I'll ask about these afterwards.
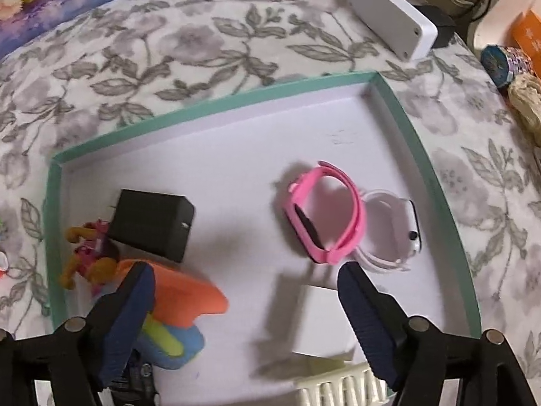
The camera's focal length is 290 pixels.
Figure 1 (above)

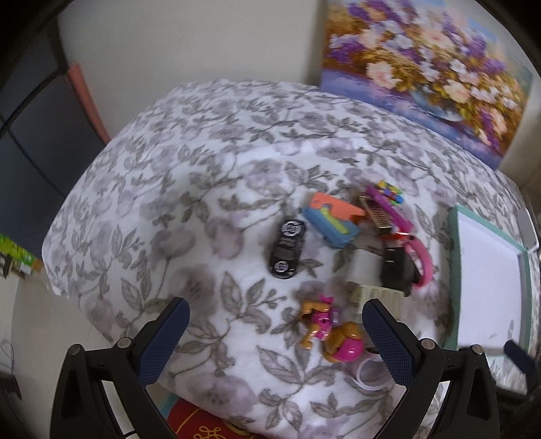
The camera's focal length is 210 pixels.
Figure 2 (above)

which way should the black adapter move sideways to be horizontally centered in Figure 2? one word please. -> left
